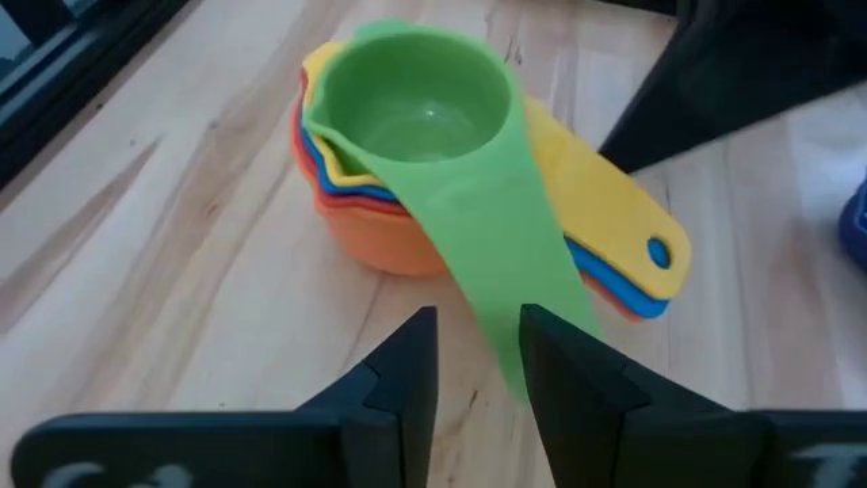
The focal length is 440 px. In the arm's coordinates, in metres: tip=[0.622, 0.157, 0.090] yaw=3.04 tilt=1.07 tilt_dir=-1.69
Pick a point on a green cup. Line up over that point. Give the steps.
Green cup: at (421, 114)
Where the gripper would land: (462, 416)
Error right in the image ≈ -0.016 m
Error up in the image ≈ 0.082 m
Image right, in the arm's axes = (cos(yaw), sin(yaw)) = (cos(3.04), sin(3.04)) = (-0.995, 0.101)
Image up, in the arm's axes = (-sin(yaw), cos(yaw)) = (-0.101, -0.995)
Move = error right * image right + error up * image up = -0.016 * (-0.995, 0.101) + 0.082 * (-0.101, -0.995) = (0.008, -0.083) m
New position = tip + move = (0.622, 0.157) + (0.008, -0.083) = (0.630, 0.074) m
Length of the move = sqrt(0.008^2 + (-0.083)^2) = 0.083 m
Lined up before the move (within 0.02 m)? 0.083 >= 0.02, so no
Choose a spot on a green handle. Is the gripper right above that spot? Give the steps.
Green handle: at (495, 273)
Where the gripper would land: (462, 416)
Error right in the image ≈ 0.005 m
Error up in the image ≈ 0.013 m
Image right, in the arm's axes = (cos(yaw), sin(yaw)) = (cos(3.04), sin(3.04)) = (-0.995, 0.101)
Image up, in the arm's axes = (-sin(yaw), cos(yaw)) = (-0.101, -0.995)
Move = error right * image right + error up * image up = 0.005 * (-0.995, 0.101) + 0.013 * (-0.101, -0.995) = (-0.006, -0.012) m
New position = tip + move = (0.622, 0.157) + (-0.006, -0.012) = (0.616, 0.145) m
Length of the move = sqrt((-0.006)^2 + (-0.012)^2) = 0.013 m
Lined up (within 0.02 m)? 0.013 < 0.02, so yes
